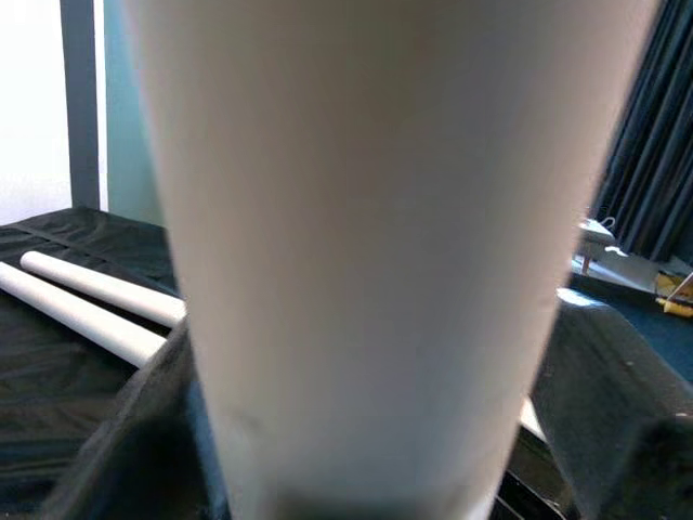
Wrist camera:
The point at (262, 298): more than 3 cm from the lens or not? Return JSON.

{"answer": true}

In this photo, does the leg at (358, 216) lie less than 10 cm from the point the shot was taken from? Return JSON.

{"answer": true}

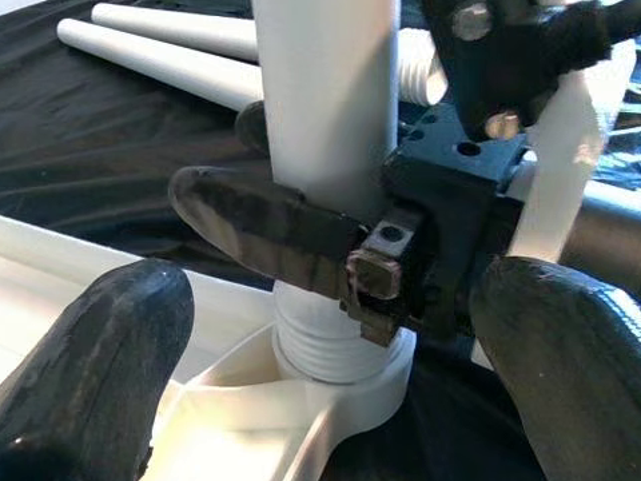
The socket at (374, 401): more than 13 cm from the lens or not? Return JSON.

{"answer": true}

In this photo, does the point at (577, 183) lie less than 27 cm from the point the shot was taken from? Return JSON.

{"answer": true}

